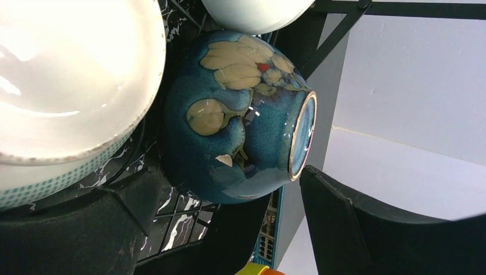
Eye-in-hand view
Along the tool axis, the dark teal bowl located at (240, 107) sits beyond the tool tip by 10 millimeters.
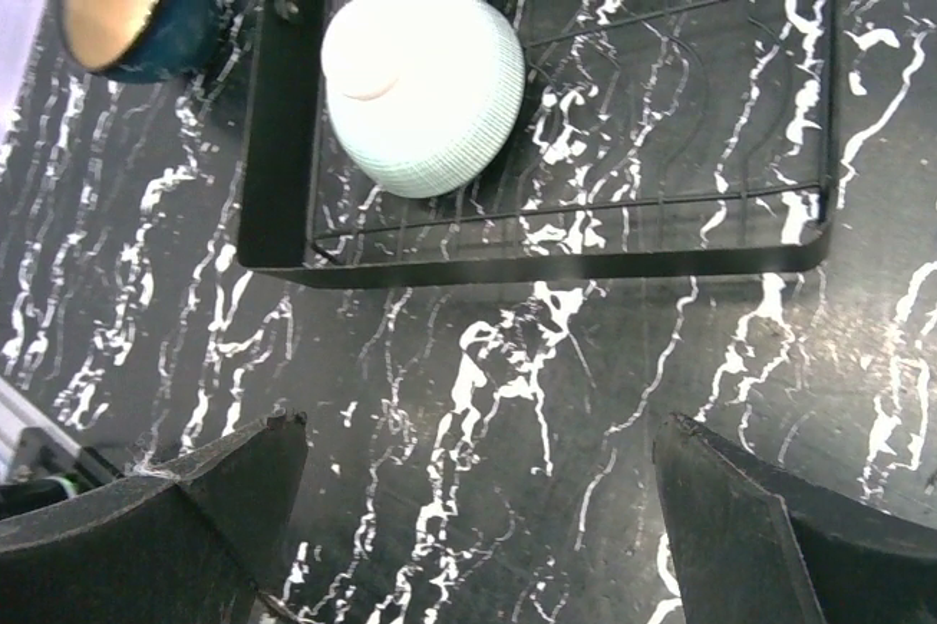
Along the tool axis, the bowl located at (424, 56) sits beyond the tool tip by 205 millimeters.
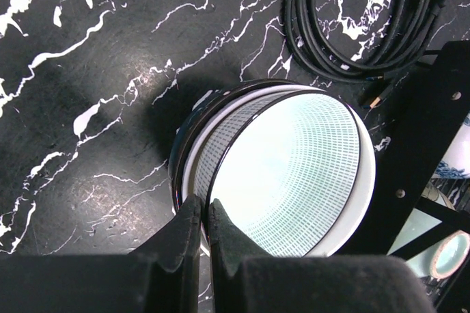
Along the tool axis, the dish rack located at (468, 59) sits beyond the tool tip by 152 millimeters.
